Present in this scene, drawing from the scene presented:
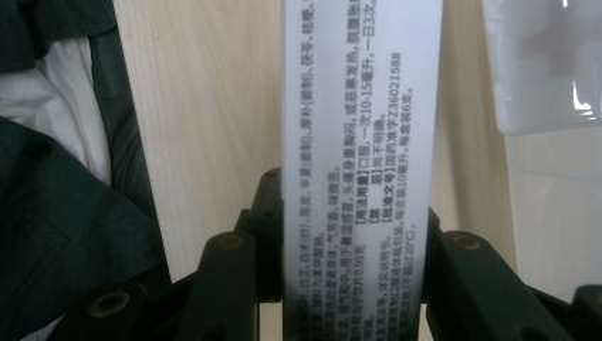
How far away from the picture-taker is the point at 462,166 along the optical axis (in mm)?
193

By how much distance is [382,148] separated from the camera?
0.063 metres

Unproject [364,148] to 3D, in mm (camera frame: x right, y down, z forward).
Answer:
(13, -4, 62)

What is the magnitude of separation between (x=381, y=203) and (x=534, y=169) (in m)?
0.184

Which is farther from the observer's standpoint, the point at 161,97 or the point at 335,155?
the point at 161,97

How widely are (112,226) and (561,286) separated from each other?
1.125 ft

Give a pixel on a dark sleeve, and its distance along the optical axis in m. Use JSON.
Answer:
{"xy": [64, 213], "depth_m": 0.249}

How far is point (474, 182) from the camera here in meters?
0.195

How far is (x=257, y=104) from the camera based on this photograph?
183 mm

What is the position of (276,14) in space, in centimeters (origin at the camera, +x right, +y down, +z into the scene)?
(-1.4, -9.0, 17.7)

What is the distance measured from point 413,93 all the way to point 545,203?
0.644 feet

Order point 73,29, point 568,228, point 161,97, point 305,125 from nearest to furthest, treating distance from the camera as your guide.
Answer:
point 305,125, point 161,97, point 568,228, point 73,29

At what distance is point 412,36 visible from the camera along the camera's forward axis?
59 mm

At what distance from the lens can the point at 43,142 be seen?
0.772ft

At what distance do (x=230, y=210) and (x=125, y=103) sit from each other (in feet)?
0.501

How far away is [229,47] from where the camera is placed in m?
0.178

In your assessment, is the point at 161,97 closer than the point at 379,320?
No

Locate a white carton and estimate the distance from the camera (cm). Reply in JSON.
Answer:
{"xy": [362, 164], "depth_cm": 6.3}

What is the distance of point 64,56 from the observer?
244mm
